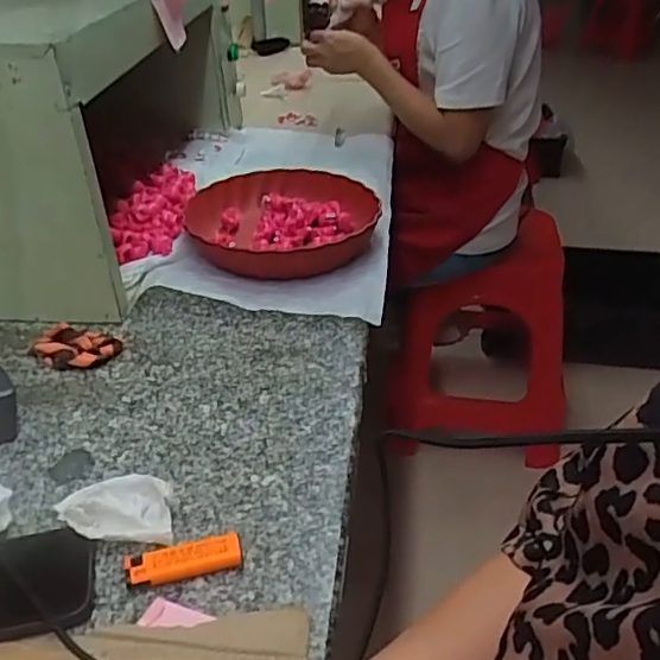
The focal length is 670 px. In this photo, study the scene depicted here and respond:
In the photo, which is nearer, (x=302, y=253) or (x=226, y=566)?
(x=226, y=566)

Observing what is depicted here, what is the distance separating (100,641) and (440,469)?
1274 millimetres

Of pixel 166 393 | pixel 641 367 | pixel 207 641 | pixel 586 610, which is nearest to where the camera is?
pixel 586 610

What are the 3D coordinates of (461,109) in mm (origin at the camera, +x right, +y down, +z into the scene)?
(207, -348, 1052)

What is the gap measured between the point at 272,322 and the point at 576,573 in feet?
1.587

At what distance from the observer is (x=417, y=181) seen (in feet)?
3.936

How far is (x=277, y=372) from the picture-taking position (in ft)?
2.168

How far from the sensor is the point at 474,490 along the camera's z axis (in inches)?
63.74

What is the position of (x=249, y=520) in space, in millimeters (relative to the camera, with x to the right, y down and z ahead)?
(-61, 146, 510)

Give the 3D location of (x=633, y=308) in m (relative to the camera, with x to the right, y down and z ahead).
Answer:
(0.841, -0.061, 1.848)

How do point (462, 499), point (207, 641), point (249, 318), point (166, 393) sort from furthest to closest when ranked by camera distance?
1. point (462, 499)
2. point (249, 318)
3. point (166, 393)
4. point (207, 641)

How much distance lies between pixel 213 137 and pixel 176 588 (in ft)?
2.962

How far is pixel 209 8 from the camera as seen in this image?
1.052 metres

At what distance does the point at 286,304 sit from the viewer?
0.742m

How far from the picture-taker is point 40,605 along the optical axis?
19.65 inches

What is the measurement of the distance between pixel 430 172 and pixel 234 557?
875 mm

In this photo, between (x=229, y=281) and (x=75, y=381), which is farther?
(x=229, y=281)

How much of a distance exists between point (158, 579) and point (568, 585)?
286 millimetres

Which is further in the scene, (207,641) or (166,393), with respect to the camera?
(166,393)

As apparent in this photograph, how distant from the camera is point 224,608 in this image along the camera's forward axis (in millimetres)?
449

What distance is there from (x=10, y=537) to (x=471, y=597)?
1.114 ft

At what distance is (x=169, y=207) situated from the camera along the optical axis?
90.0 centimetres

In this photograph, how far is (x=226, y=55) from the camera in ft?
3.806
